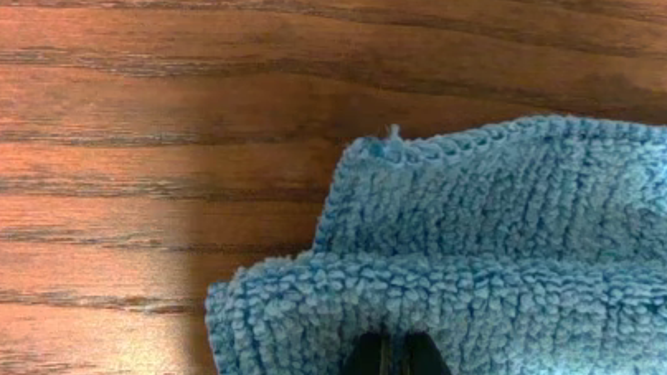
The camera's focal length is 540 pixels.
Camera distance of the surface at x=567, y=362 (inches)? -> 3.6 in
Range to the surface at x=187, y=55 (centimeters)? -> 9.6 cm
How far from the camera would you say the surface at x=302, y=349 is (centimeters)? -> 9.2 cm
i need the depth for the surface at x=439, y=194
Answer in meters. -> 0.093 m
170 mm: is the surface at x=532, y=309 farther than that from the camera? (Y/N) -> N
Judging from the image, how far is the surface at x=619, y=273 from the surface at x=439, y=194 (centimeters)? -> 3.4 cm
